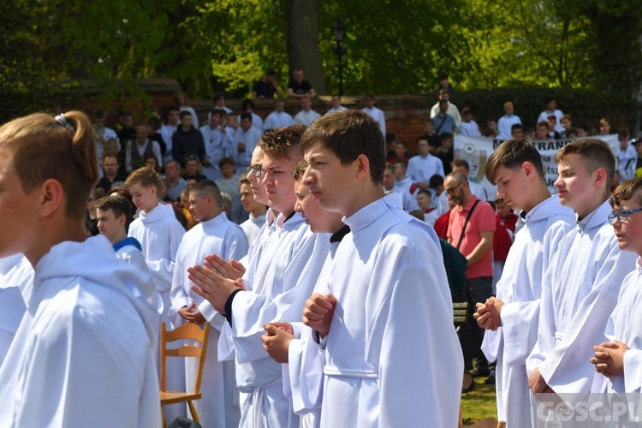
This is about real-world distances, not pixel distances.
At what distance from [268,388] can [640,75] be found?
2947 centimetres

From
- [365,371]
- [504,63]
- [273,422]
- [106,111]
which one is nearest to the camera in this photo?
[365,371]

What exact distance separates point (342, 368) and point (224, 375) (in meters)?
5.21

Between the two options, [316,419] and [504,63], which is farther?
[504,63]

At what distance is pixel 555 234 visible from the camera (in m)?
6.77

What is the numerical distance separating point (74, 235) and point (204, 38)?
89.1 feet

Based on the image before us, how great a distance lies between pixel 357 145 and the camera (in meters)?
4.14

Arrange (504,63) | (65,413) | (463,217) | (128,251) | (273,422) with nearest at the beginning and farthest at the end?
(65,413)
(273,422)
(128,251)
(463,217)
(504,63)

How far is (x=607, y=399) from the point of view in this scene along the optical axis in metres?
5.48

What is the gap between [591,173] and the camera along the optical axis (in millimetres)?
6172

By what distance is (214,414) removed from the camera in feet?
29.5

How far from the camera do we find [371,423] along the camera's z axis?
382 cm

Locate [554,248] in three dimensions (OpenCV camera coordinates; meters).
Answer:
(1.55, 0.23, 6.74)

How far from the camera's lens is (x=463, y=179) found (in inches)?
462

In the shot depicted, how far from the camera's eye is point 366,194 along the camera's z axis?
4.17 metres

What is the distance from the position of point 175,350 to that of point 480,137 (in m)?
13.2

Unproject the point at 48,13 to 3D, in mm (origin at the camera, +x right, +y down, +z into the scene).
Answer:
(-5916, -4355, 22000)

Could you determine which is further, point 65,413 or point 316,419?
point 316,419

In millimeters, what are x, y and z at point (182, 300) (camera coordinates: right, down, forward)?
(-1308, 814, 9594)

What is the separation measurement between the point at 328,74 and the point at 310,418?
28.5m

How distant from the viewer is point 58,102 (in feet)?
68.0

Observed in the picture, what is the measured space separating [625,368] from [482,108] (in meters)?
23.3
